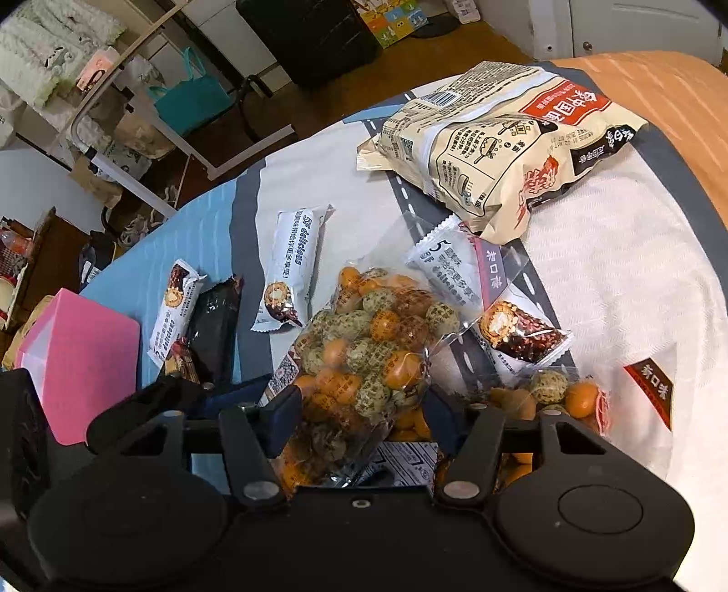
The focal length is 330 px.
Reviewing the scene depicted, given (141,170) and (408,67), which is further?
(141,170)

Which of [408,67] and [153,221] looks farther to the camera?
[153,221]

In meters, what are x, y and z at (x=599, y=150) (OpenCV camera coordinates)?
(0.144, -0.099, 0.148)

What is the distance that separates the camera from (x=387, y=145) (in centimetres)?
21.3

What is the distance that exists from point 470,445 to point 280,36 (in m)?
1.369

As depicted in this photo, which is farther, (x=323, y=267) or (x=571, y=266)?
(x=323, y=267)

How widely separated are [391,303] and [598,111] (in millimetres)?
185

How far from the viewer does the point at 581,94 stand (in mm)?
155

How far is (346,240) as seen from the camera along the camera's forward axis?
243mm

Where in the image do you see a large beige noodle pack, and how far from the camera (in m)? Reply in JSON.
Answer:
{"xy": [505, 141], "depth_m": 0.147}

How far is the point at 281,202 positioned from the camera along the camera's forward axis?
0.294 m

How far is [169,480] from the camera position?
0.053m

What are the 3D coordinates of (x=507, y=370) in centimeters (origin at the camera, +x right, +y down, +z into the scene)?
(7.0, 2.6, 15.0)

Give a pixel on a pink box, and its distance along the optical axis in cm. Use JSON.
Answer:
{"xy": [78, 355], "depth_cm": 23.5}

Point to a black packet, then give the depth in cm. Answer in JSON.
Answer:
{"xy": [214, 333], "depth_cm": 25.9}

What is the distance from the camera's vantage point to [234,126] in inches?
48.99

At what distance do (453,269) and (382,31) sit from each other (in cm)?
141.3

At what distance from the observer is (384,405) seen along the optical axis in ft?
0.470

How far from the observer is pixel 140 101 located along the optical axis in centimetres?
76.9

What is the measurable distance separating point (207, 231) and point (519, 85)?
320mm
